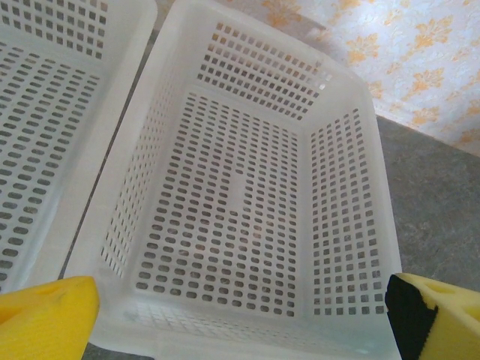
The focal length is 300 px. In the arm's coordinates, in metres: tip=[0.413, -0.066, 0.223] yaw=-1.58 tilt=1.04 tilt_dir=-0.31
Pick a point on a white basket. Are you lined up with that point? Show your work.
White basket: at (240, 112)
Going straight down, the gripper lands at: (157, 319)
Gap right in the image ≈ 0.095 m
Gap up in the image ≈ 0.269 m
Image right, in the arm's axes = (cos(yaw), sin(yaw)) = (cos(-1.58), sin(-1.58)) = (-0.009, -1.000)
Image up, in the arm's axes = (-sin(yaw), cos(yaw)) = (1.000, -0.009)
Move = gap right × image right + gap up × image up = 0.095 × (-0.009, -1.000) + 0.269 × (1.000, -0.009) = (0.268, -0.097) m
Goal = tip + move = (0.413, -0.066) + (0.268, -0.097) = (0.681, -0.163) m
Length of the move = √(0.268² + (-0.097)²) = 0.285 m
Lined up (within 0.02 m)? 0.285 ≥ 0.02, so no
